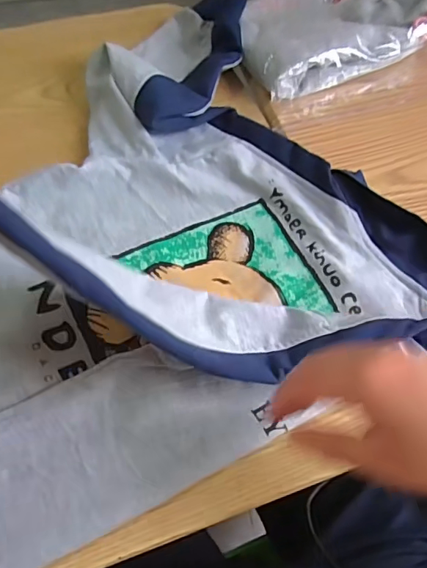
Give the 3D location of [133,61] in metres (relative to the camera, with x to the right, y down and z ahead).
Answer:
(-0.080, -0.225, 0.500)

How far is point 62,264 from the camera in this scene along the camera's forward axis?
261mm

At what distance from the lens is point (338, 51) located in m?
0.519

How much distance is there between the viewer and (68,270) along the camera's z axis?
0.861 feet

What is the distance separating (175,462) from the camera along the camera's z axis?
1.146 ft

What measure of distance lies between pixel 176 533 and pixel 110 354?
0.476ft

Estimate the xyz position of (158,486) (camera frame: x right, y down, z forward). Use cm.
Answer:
(-3.8, 14.3, 34.2)

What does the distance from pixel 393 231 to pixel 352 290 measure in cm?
7.7

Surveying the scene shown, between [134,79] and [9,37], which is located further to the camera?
[9,37]

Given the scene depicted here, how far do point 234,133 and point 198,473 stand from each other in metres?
0.336

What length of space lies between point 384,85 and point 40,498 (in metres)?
0.546

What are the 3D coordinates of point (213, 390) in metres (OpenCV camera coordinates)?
(0.001, 0.084, 0.383)

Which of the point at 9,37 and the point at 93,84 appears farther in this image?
the point at 9,37

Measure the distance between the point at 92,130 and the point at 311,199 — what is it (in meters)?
0.233

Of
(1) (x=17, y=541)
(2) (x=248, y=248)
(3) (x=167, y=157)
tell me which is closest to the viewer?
(1) (x=17, y=541)

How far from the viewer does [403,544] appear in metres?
0.516

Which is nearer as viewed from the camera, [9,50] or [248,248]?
[248,248]

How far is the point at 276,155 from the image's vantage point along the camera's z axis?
483 millimetres

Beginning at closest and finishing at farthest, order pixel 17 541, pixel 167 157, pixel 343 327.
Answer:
pixel 17 541 < pixel 343 327 < pixel 167 157

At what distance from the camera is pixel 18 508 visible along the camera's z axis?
0.338 metres

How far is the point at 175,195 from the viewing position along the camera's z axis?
1.557 feet

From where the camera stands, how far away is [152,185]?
480 millimetres

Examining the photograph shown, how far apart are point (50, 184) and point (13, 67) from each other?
7.32 inches
